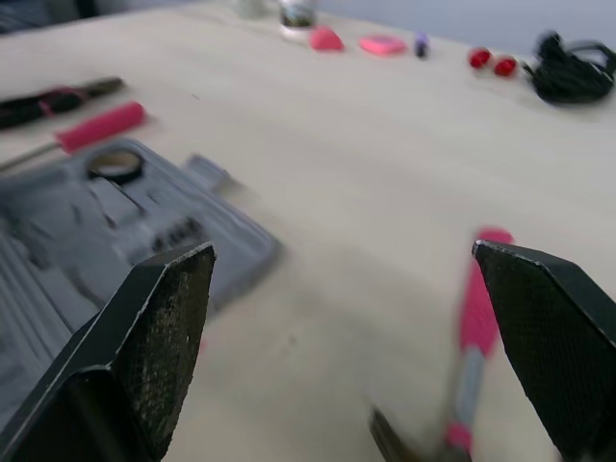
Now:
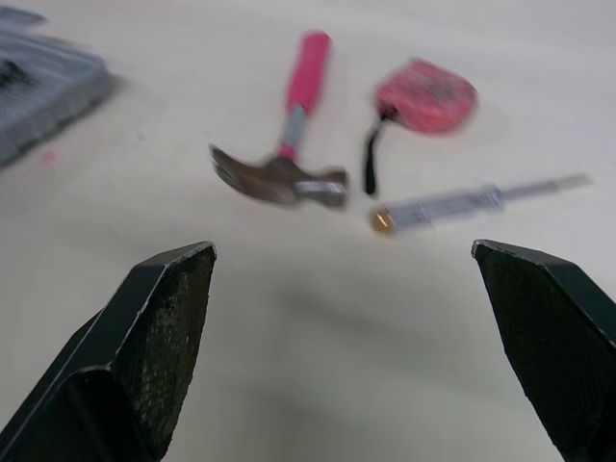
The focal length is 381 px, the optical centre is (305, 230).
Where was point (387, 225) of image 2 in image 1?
out of view
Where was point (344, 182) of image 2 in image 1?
out of view
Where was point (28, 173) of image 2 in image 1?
hidden
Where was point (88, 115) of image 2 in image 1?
[249, 295]
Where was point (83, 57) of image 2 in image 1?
[257, 225]
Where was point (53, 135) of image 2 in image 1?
[213, 317]
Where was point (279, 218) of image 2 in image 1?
out of view
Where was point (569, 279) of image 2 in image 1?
on the gripper
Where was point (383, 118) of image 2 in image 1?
hidden
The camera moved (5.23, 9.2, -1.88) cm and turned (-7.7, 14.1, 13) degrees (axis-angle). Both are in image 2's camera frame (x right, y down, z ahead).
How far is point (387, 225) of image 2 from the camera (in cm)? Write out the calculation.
In image 1: out of view, so can't triangulate
Estimated depth ≈ 18.0 cm
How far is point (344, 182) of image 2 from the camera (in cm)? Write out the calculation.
In image 1: out of view, so can't triangulate
Estimated depth ≈ 19.7 cm
